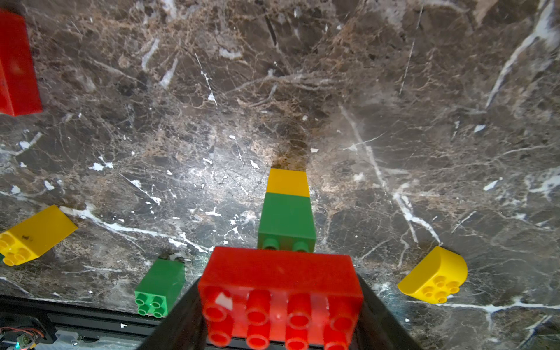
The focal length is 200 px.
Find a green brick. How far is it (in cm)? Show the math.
Position in the image: (286, 226)
Edges: (260, 220), (313, 224)
Apparent size = √((313 - 260)² + (224 - 220)²) = 53 px
Physical size ≈ 3.1 cm
Distance = focal length · physical size / apparent size = 200 · 3.1 / 53 = 11.7 cm
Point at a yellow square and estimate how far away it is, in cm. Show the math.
Position in the image: (286, 181)
Edges: (268, 180), (308, 184)
Apparent size = √((308 - 268)² + (184 - 180)²) = 40 px
Physical size ≈ 3.1 cm
Distance = focal length · physical size / apparent size = 200 · 3.1 / 40 = 15.5 cm
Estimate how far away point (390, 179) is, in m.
0.172
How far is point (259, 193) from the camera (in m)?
0.184
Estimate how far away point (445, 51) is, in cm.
13.1
